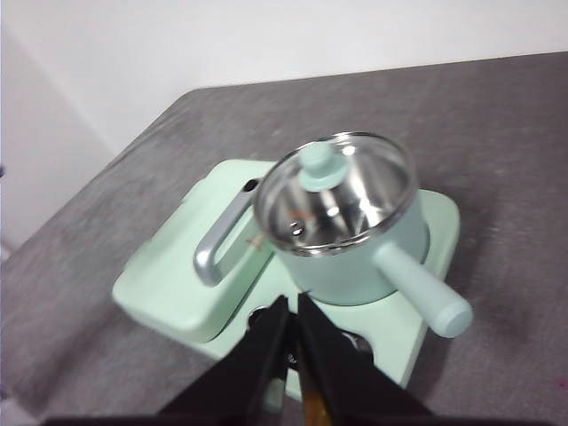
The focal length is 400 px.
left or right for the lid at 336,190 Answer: Right
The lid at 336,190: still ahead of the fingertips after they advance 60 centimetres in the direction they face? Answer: No
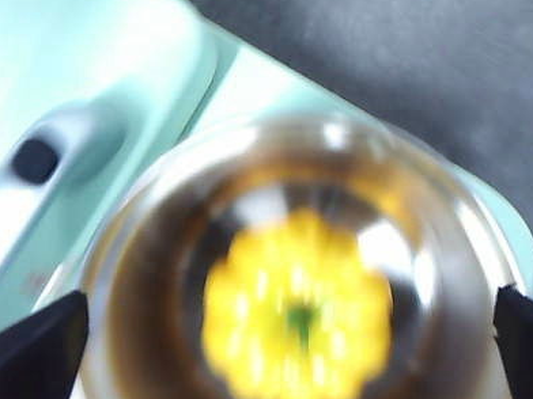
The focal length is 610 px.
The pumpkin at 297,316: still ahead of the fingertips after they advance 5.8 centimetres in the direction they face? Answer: Yes
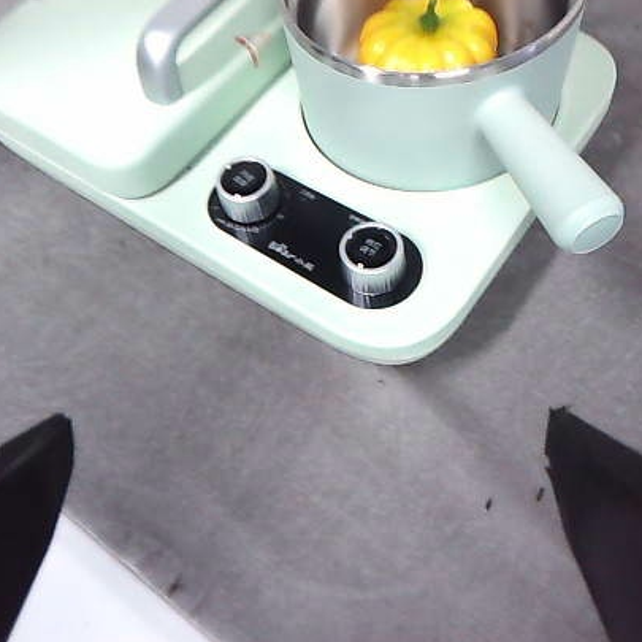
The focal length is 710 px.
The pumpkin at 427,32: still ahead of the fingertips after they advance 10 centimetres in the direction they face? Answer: Yes
